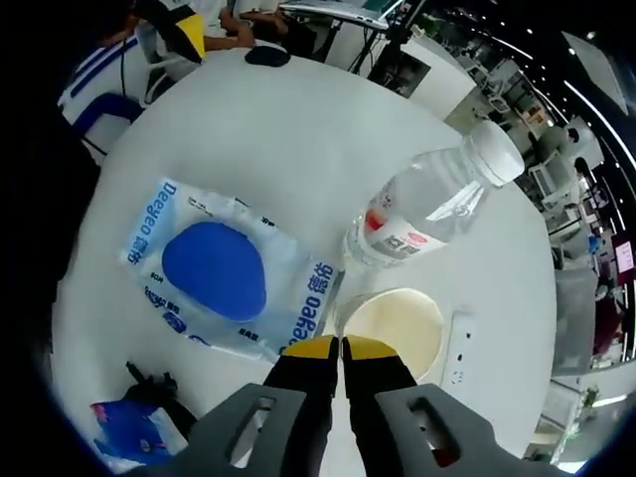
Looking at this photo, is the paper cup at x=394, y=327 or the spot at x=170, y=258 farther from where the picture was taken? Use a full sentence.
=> Between the paper cup at x=394, y=327 and the spot at x=170, y=258, the object deeper in the scene is the spot at x=170, y=258.
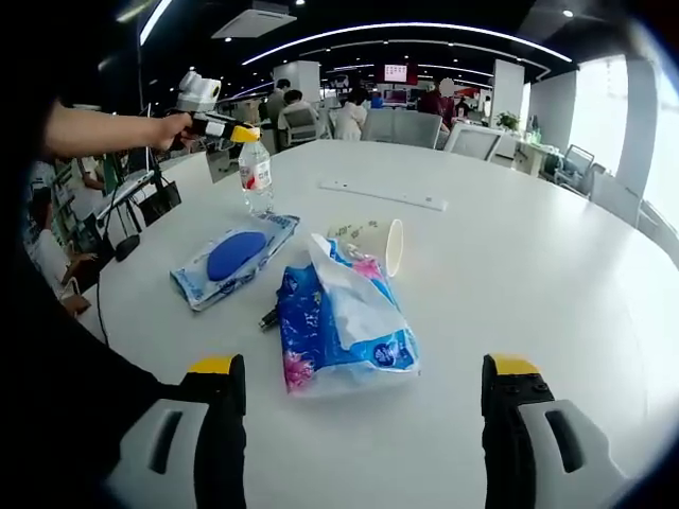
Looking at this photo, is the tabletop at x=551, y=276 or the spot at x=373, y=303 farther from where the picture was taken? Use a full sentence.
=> Between the tabletop at x=551, y=276 and the spot at x=373, y=303, the object deeper in the scene is the tabletop at x=551, y=276.
